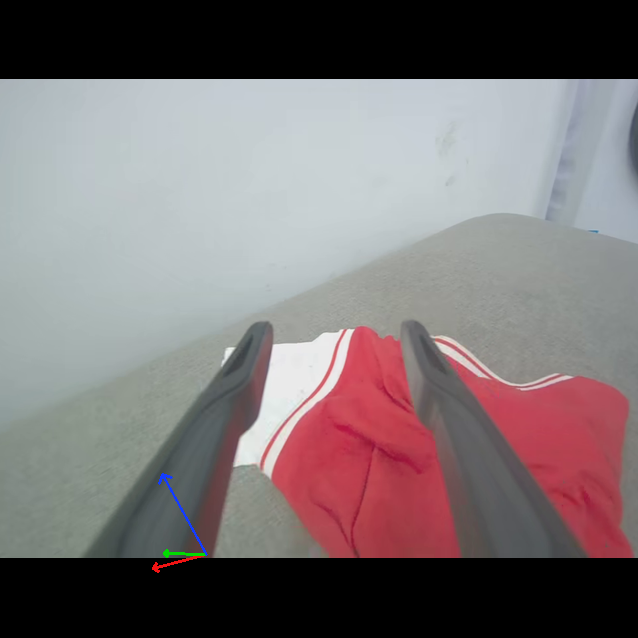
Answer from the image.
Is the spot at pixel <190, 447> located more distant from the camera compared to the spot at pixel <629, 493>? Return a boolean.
false

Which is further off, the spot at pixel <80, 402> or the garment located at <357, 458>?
the spot at pixel <80, 402>

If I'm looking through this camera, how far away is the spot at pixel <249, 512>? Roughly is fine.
approx. 22 centimetres

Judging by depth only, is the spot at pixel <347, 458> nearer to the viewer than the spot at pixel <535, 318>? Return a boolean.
true

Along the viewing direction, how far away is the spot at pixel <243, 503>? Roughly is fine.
approx. 22 centimetres

